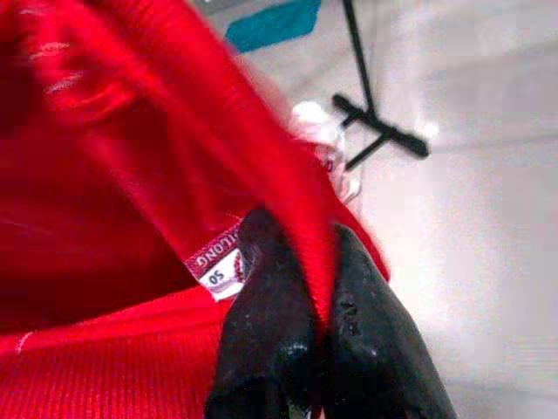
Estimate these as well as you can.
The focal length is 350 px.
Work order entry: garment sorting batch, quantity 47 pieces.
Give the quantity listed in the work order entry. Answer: The listed quantity is 47 pieces.
Along the viewing direction, how far away is the surface at 364,65 in cm? Answer: 85.7
Need to know how much deeper the surface at 377,191 is than the surface at 33,376. I need it in cm. Answer: 79.3
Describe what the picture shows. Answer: A black two-fingered gripper is pinching a piece of red ribbed fabric with a label sewn in, above a pale, shiny floor.
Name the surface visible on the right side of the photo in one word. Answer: Floor
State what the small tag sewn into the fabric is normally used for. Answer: It normally tells people details such as the brand and size of a garment.
